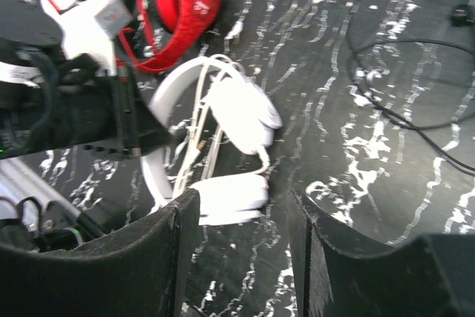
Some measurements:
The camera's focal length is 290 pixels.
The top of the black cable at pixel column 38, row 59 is 223 mm above the table.
